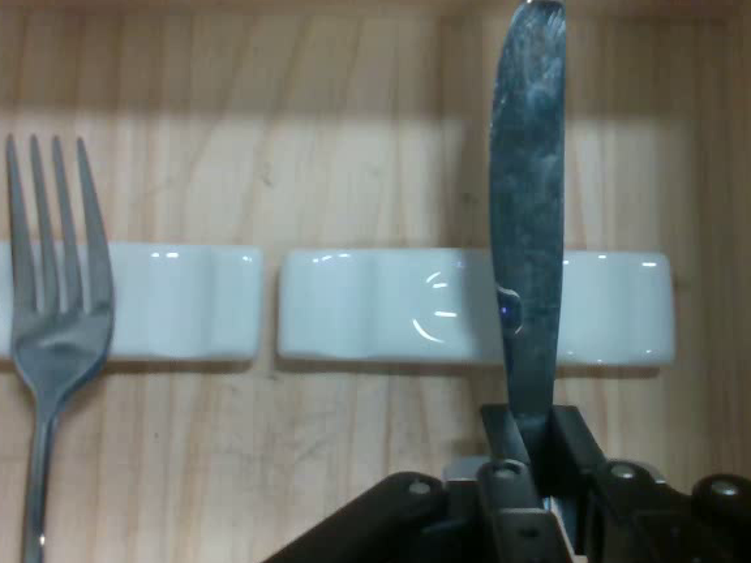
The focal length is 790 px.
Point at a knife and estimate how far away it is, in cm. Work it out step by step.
Location: (527, 106)
Edge pixels: (491, 230), (562, 230)
Size in pixels = 562 - 491 = 71 px
Real size ~ 1.6 cm
Distance = focal length * real size / size in pixels = 790 * 1.6 / 71 = 17.8 cm
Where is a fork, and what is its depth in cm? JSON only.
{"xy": [61, 332], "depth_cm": 22.0}
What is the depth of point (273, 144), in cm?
24.4
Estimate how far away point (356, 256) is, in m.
0.229
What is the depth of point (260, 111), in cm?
24.6
